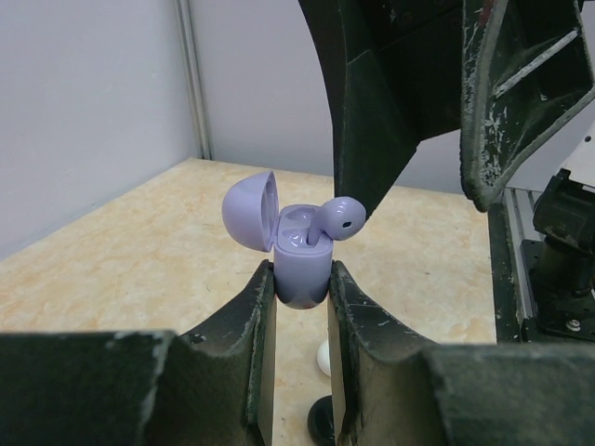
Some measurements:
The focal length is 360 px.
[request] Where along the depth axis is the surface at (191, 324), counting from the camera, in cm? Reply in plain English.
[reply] Relative to the camera, the surface at (191, 324) sits at a depth of 43.6 centimetres.
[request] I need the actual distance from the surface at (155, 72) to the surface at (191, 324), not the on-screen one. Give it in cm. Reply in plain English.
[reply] The vector from the surface at (155, 72) to the surface at (191, 324) has a length of 60.0 centimetres.
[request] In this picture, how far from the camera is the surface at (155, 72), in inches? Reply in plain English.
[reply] Along the camera's viewing axis, the surface at (155, 72) is 30.9 inches out.
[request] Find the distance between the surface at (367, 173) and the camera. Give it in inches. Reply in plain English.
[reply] The camera is separated from the surface at (367, 173) by 5.7 inches.
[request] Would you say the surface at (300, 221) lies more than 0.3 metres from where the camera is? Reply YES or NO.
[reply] NO.
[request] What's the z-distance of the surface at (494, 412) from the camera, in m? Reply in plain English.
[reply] The range from the camera to the surface at (494, 412) is 0.030 metres.
